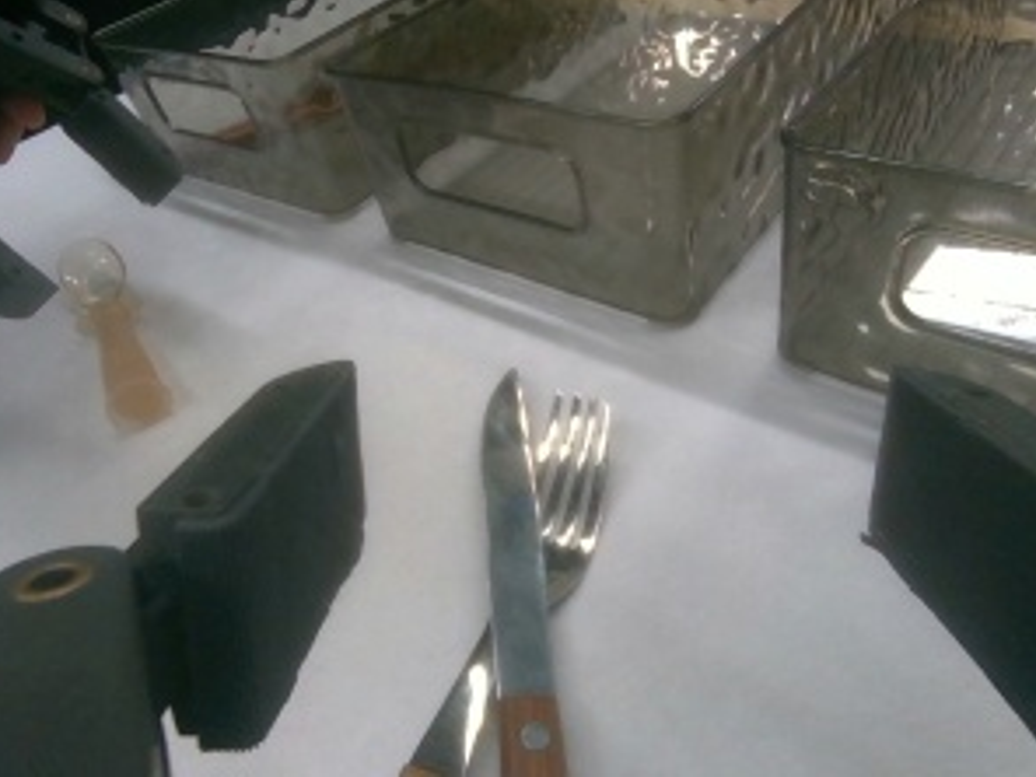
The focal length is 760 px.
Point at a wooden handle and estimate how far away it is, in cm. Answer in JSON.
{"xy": [530, 736], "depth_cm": 16.1}
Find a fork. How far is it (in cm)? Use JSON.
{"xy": [572, 463], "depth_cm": 22.4}
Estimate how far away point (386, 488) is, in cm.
23.2
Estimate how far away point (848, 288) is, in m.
0.206
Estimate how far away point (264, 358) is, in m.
0.288
